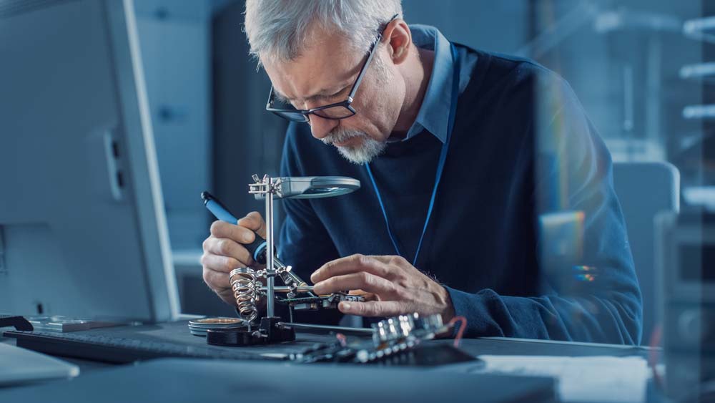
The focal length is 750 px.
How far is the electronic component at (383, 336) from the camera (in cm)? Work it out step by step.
Opposite edges: (285, 357), (475, 358)
Actual size ≈ 18.6 cm
Size in pixels = sqrt((475 - 285)^2 + (358 - 357)^2) = 190 px
Distance from the camera = focal length * actual size / size in pixels = 750 * 18.6 / 190 = 73.4 cm
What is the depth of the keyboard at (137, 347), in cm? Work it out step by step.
Opposite edges: (15, 341), (268, 359)
Actual size ≈ 29.0 cm
Size in pixels = sqrt((268 - 15)^2 + (359 - 341)^2) = 254 px
Distance from the camera = focal length * actual size / size in pixels = 750 * 29.0 / 254 = 85.6 cm
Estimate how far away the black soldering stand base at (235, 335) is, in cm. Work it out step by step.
Opposite edges: (206, 339), (262, 335)
Actual size ≈ 6.7 cm
Size in pixels = sqrt((262 - 206)^2 + (339 - 335)^2) = 56 px
Distance from the camera = focal length * actual size / size in pixels = 750 * 6.7 / 56 = 89.7 cm
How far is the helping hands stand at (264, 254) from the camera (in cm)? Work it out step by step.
Opposite edges: (284, 176), (284, 342)
Actual size ≈ 22.0 cm
Size in pixels = 342 - 176 = 166 px
Distance from the camera = focal length * actual size / size in pixels = 750 * 22.0 / 166 = 99.4 cm
